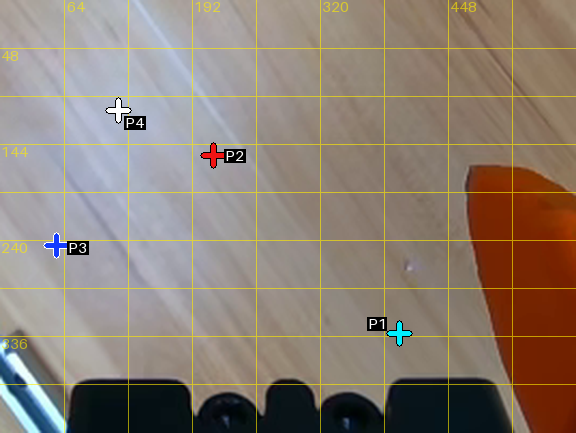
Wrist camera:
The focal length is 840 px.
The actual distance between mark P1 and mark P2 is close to 0.099 meters.
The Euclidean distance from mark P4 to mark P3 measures 0.059 meters.
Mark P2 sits 0.321 meters from the camera.
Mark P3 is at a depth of 0.324 meters.
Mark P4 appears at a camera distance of 0.317 meters.
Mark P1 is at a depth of 0.334 meters.
